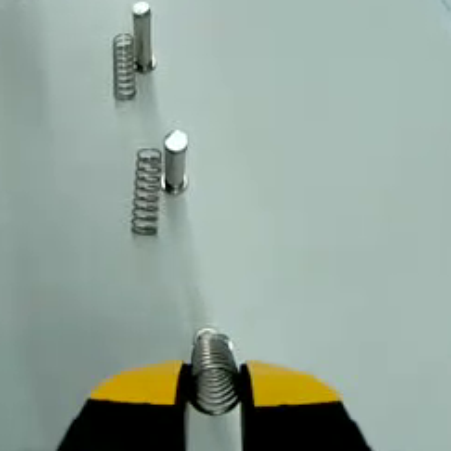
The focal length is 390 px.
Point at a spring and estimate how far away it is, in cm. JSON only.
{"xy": [149, 162], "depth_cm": 24.2}
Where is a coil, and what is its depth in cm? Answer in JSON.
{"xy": [125, 45], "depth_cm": 26.5}
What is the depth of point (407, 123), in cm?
28.4
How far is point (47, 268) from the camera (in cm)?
21.3
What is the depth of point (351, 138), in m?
0.271
